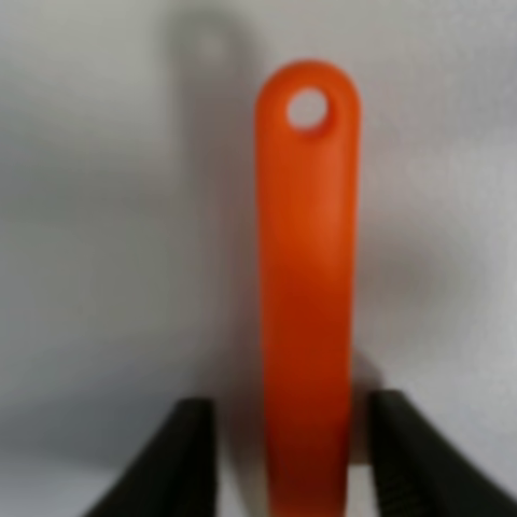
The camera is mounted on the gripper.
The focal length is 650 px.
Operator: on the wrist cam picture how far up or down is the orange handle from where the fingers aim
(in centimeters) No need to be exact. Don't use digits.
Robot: up four centimetres
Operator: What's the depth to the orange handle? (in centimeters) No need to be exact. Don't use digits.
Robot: nine centimetres
